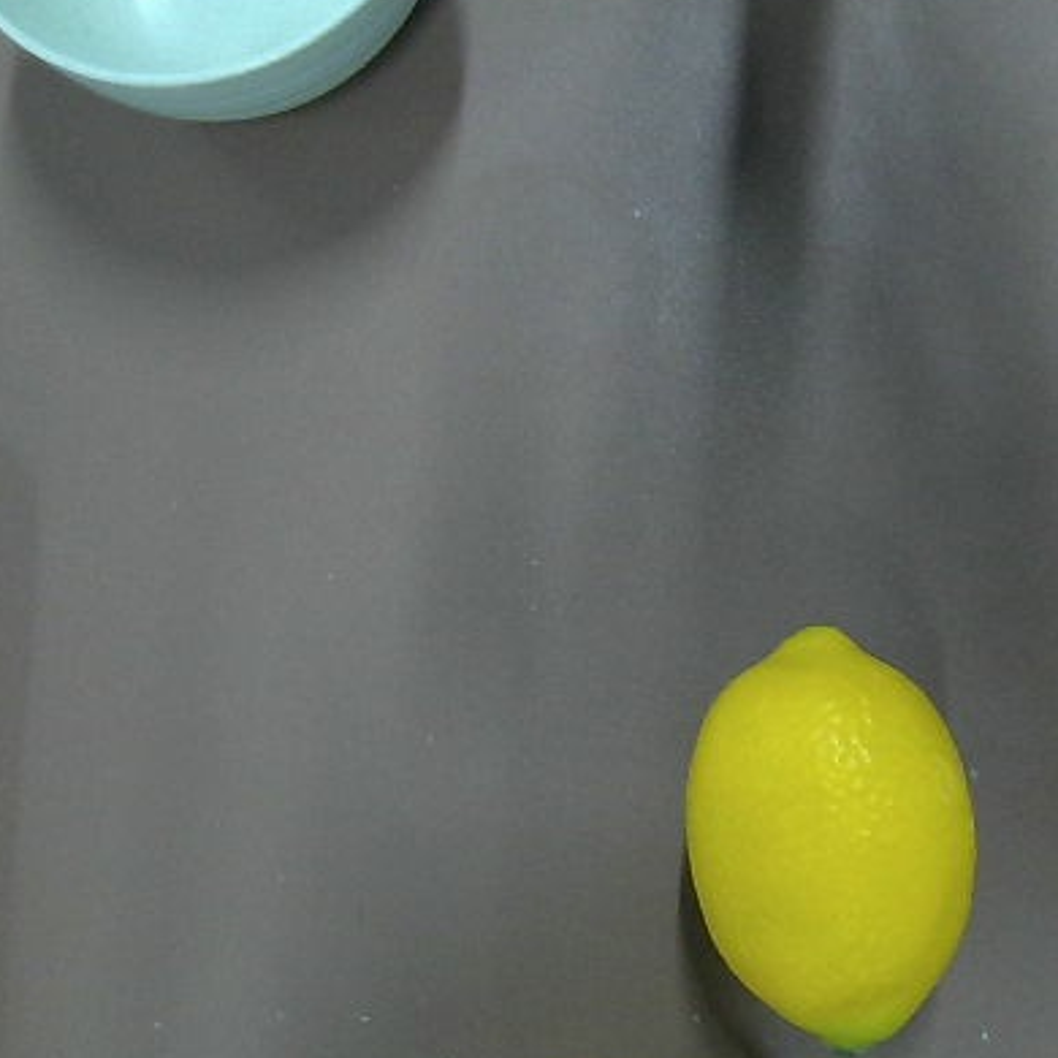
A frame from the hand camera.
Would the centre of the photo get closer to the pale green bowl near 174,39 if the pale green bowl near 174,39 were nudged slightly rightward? yes
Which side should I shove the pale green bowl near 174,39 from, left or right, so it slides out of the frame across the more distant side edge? left
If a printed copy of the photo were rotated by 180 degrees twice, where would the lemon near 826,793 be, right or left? right
